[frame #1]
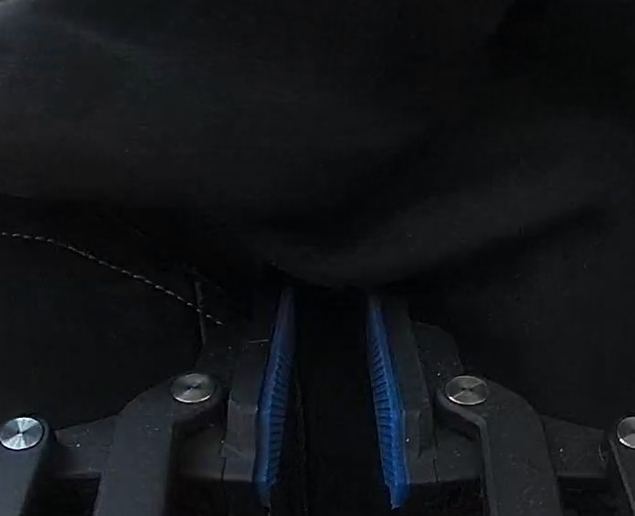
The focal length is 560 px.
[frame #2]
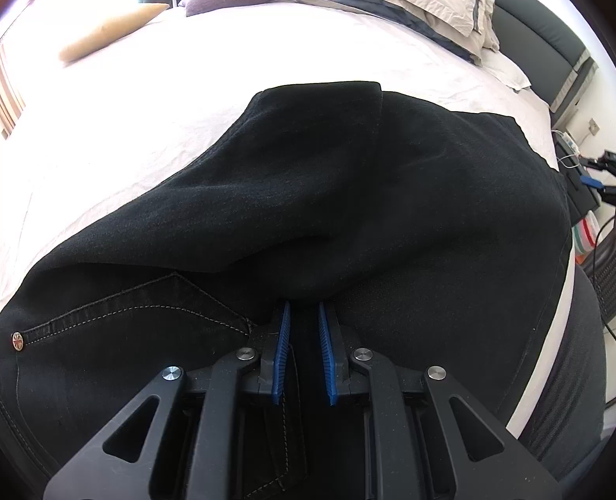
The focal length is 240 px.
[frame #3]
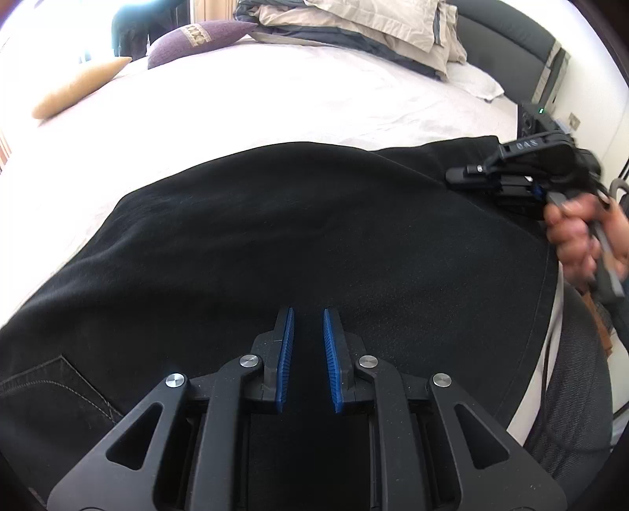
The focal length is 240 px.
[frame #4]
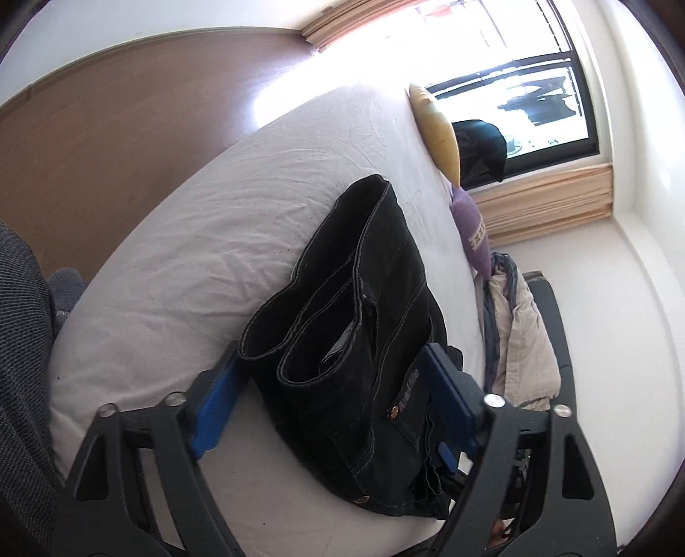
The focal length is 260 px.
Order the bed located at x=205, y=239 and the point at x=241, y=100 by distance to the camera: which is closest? The bed located at x=205, y=239
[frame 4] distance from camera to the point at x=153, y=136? About 72.8 cm
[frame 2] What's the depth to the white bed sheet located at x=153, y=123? About 19.1 cm
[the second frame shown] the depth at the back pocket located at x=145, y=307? About 11.0 cm
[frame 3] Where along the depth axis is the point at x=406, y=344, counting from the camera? About 13.1 cm
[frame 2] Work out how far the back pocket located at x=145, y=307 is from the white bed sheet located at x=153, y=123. About 19.4 cm
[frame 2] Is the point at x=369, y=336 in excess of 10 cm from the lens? Yes
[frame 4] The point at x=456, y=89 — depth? About 226.6 cm
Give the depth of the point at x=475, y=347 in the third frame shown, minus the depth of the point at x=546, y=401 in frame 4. -101.4 cm
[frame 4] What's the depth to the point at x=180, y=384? About 10.1 cm
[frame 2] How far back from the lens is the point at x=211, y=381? About 6.3 cm
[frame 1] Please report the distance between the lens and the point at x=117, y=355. About 12.2 cm
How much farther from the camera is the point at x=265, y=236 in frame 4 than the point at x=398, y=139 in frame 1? 5.0 cm
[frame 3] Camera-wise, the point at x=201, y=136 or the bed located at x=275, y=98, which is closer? The point at x=201, y=136
